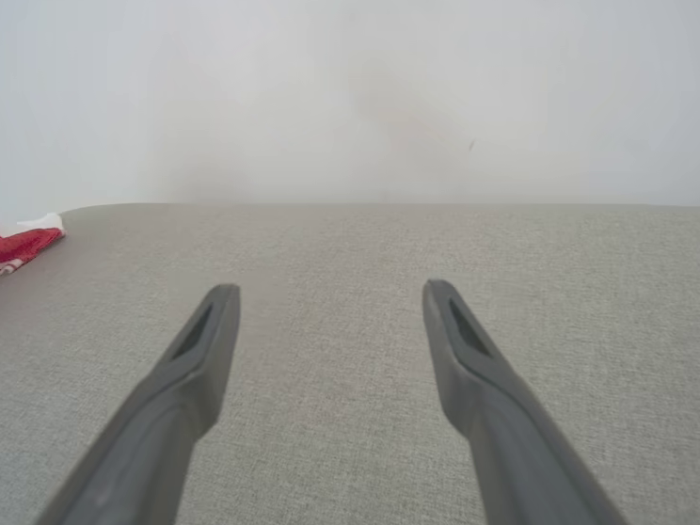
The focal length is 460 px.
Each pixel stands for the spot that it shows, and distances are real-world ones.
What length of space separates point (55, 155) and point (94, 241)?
0.478 m

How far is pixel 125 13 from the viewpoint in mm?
664

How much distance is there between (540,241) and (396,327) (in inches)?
5.91

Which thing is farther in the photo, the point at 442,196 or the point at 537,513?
the point at 442,196

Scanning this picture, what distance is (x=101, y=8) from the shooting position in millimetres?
672

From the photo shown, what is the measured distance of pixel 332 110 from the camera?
63.4 centimetres

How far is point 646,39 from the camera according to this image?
1.574 ft

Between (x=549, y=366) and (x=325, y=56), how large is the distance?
1.629ft

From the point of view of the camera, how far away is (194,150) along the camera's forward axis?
0.745 meters

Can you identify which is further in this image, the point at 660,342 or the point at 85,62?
the point at 85,62

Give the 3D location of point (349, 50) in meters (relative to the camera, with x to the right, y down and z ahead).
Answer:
(-0.001, -0.267, 0.587)

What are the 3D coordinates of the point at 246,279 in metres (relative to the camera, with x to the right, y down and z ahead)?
(-0.086, 0.014, 0.377)

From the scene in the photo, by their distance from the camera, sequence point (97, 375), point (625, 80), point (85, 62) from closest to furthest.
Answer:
point (97, 375)
point (625, 80)
point (85, 62)

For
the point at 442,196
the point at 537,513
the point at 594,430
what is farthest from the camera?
the point at 442,196

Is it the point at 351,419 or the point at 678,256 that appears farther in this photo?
the point at 678,256

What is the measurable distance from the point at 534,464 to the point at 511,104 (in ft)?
1.843

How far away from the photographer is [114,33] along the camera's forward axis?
68.7 cm

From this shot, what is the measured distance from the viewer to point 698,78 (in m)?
0.480

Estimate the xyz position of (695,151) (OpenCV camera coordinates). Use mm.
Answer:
(388, -126, 512)

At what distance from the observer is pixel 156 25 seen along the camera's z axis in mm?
657

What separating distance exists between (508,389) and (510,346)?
20.4 cm

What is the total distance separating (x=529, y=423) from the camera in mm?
72

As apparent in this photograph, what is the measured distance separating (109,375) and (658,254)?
39.7 cm
